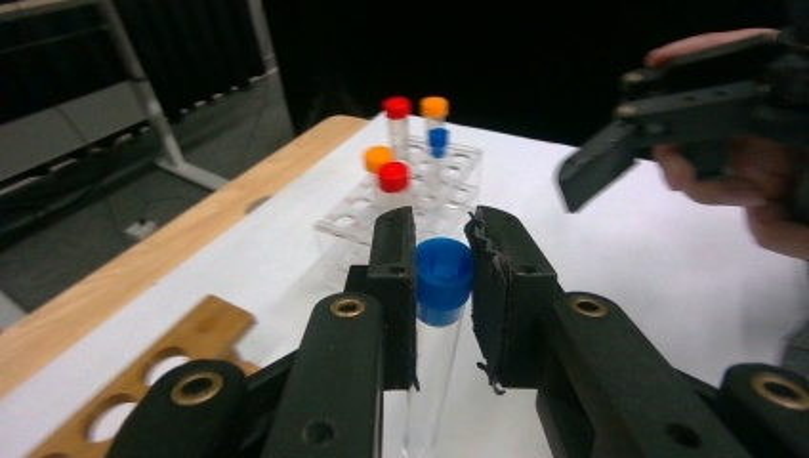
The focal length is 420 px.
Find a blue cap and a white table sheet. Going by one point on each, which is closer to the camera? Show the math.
Blue cap: at (445, 264), depth ≈ 9.3 cm
White table sheet: at (659, 252), depth ≈ 37.0 cm
Compare the depths: 9.3 < 37.0
Answer: blue cap
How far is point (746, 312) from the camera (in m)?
0.315
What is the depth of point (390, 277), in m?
0.074
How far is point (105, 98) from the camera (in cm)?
144.8
